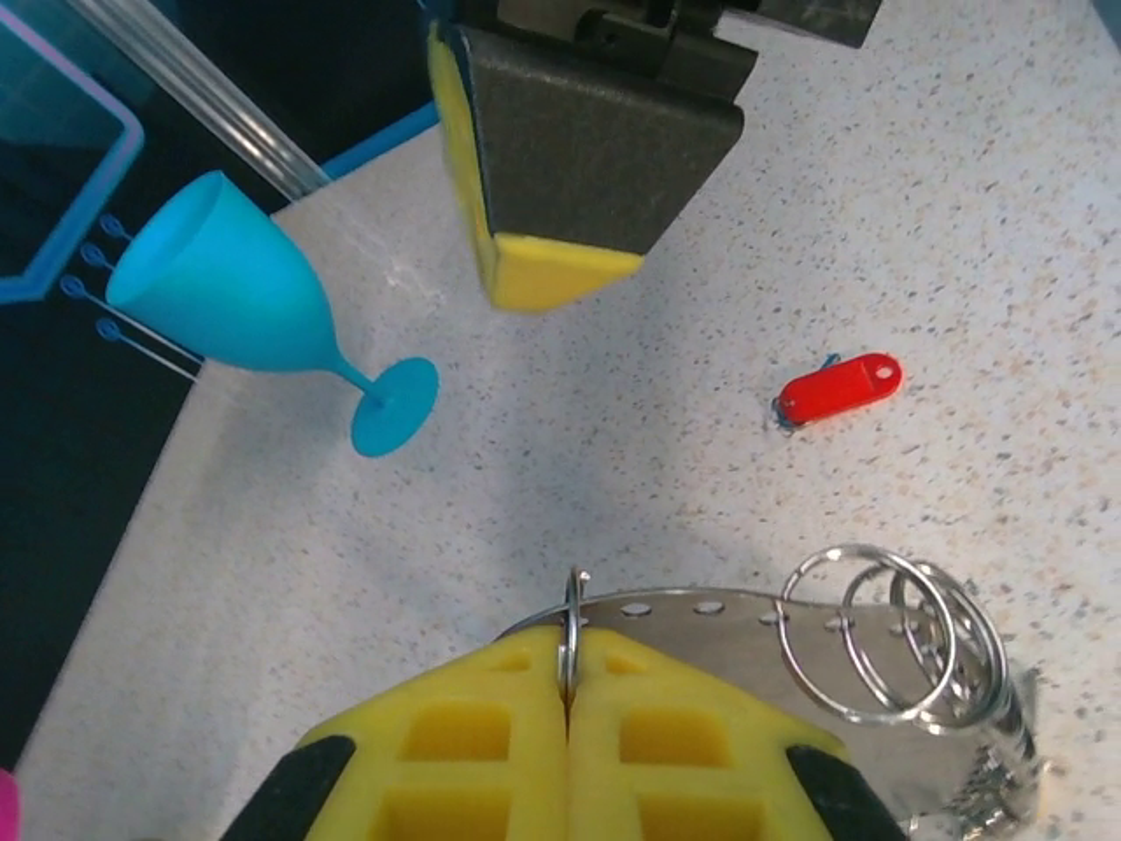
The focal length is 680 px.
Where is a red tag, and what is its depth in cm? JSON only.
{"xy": [869, 377], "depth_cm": 27.2}
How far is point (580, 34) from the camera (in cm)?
12.1
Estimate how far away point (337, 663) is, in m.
0.359
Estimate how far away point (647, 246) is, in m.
0.152
